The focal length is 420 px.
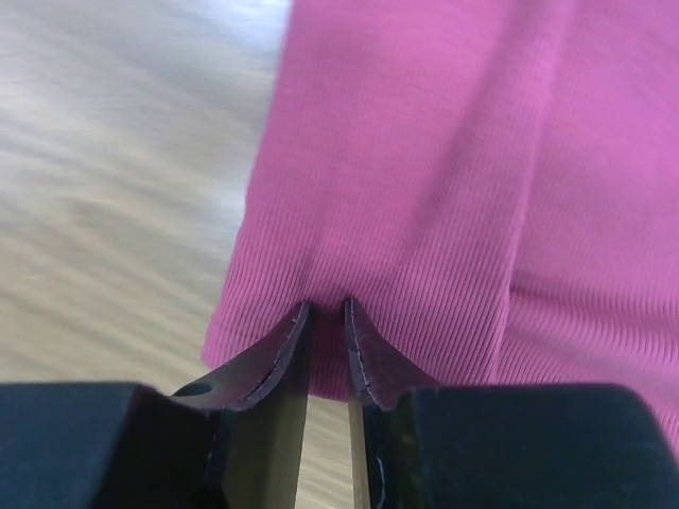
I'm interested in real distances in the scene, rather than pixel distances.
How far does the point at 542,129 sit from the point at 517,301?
55mm

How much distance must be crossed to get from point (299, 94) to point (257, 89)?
0.014 meters

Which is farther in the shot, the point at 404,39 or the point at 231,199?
the point at 231,199

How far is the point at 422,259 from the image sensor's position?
138mm

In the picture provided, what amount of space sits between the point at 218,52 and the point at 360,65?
46 mm

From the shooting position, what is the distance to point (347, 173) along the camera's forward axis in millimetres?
138

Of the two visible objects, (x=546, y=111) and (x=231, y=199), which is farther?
(x=231, y=199)

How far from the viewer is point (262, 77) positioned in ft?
0.437

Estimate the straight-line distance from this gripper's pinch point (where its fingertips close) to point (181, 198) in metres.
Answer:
0.067

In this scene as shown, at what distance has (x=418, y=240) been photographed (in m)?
0.138

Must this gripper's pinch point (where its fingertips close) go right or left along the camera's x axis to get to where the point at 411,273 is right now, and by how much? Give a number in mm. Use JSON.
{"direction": "right", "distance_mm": 28}

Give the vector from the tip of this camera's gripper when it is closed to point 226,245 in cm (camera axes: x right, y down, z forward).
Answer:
(-3.7, -2.4, 0.5)

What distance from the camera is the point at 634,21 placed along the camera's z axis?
11.8 centimetres

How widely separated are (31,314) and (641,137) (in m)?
0.244

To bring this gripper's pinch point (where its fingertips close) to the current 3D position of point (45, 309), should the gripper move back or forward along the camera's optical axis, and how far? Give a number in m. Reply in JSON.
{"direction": "forward", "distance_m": 0.033}

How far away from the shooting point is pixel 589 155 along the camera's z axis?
128 millimetres

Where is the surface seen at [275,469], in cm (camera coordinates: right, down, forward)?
(-1.1, 3.7, 7.2)

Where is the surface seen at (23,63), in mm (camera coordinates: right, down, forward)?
(-113, -69, 147)

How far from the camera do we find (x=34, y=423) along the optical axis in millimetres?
32

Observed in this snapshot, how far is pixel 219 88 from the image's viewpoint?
137 millimetres

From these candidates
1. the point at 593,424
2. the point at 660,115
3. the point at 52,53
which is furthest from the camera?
the point at 52,53

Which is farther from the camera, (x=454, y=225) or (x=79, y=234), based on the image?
(x=79, y=234)

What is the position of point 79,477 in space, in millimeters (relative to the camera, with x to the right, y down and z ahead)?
(-19, 16, 30)

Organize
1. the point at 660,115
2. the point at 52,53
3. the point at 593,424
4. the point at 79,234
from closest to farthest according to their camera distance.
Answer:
1. the point at 593,424
2. the point at 660,115
3. the point at 52,53
4. the point at 79,234

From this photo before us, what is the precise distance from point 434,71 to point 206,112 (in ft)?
0.248

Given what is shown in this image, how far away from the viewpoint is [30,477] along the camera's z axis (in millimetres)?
30

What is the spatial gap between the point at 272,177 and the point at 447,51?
0.068m
